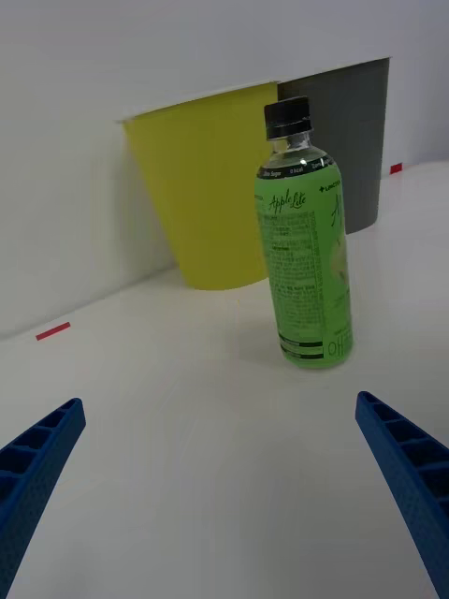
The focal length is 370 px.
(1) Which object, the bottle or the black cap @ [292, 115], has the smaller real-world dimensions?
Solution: black cap
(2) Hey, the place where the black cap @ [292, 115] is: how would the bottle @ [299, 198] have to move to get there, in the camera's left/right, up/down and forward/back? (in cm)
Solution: left 0.6 / up 5.2 / back 0.8
